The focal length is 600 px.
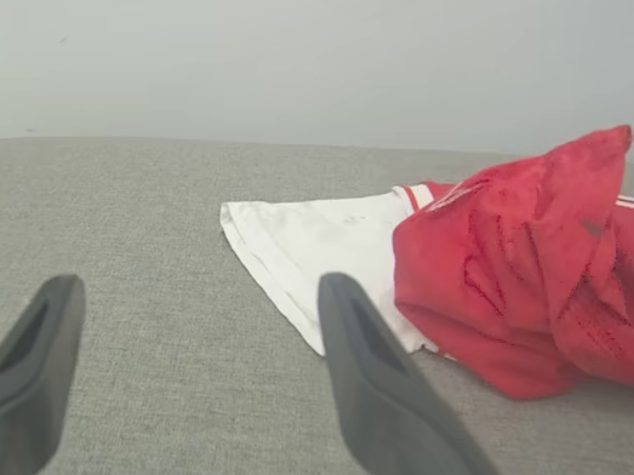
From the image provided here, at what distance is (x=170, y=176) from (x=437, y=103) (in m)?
0.343

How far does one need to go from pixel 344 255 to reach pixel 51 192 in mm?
212

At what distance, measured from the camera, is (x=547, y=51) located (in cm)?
63.1

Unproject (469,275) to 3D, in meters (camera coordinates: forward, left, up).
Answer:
(0.255, -0.061, -0.016)

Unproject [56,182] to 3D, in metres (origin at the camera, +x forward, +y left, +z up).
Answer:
(0.410, 0.189, 0.041)

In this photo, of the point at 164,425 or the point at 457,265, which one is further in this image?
the point at 457,265

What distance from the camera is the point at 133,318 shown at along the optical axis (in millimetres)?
281

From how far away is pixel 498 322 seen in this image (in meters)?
0.251

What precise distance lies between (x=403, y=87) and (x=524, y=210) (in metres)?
0.434

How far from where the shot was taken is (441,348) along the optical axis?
0.875 ft

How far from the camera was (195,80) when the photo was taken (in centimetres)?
64.6

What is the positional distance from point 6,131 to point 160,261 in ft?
1.568

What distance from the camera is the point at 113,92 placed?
0.653m

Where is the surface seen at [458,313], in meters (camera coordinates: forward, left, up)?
(0.255, -0.057, -0.031)

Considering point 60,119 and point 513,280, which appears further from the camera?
point 60,119

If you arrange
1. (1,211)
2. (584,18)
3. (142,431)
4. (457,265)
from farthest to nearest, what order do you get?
(584,18) > (1,211) > (457,265) > (142,431)

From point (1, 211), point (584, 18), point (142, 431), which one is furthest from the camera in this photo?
point (584, 18)

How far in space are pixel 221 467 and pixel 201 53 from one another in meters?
0.507

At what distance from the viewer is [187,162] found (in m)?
0.449

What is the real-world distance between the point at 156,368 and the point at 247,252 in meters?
0.099

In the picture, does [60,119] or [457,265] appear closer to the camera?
[457,265]

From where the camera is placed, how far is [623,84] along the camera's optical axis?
2.129 ft

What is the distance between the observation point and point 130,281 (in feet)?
0.996
